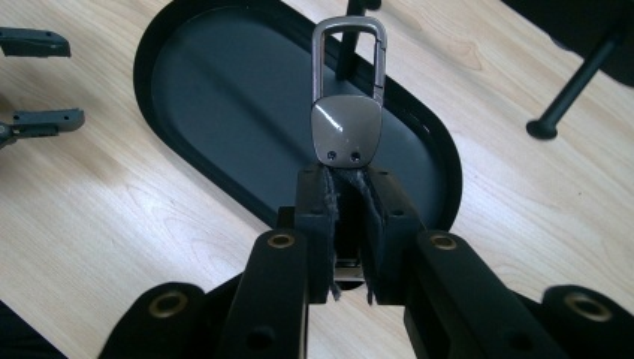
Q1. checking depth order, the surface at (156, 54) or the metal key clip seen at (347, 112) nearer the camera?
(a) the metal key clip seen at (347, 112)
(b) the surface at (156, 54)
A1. a

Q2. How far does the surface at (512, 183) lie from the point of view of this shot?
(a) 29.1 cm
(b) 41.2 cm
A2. a

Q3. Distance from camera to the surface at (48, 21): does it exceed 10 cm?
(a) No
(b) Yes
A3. b

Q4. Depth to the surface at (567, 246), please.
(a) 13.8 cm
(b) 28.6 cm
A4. b

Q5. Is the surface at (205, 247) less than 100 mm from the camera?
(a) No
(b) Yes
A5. a

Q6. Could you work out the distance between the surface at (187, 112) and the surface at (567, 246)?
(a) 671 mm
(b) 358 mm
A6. b

